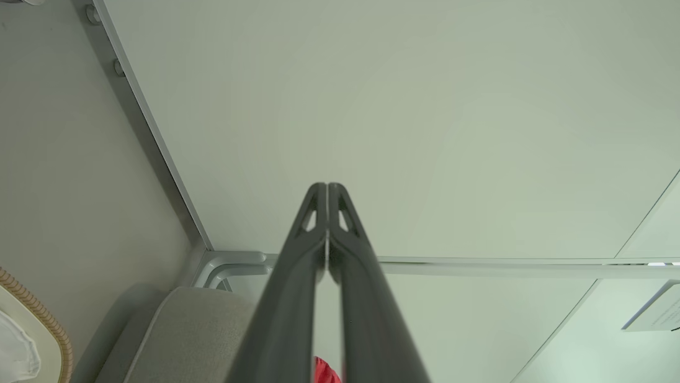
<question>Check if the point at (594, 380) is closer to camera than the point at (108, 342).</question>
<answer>No.</answer>
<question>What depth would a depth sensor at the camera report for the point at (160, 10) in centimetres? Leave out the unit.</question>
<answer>47</answer>
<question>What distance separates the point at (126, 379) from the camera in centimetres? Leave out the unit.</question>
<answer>51</answer>
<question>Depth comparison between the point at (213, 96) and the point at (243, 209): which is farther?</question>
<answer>point at (243, 209)</answer>
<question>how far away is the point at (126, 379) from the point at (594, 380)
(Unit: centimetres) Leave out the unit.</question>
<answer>167</answer>
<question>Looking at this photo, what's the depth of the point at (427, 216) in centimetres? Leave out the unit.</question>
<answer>77</answer>
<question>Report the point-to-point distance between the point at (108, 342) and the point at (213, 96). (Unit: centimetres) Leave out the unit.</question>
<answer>56</answer>
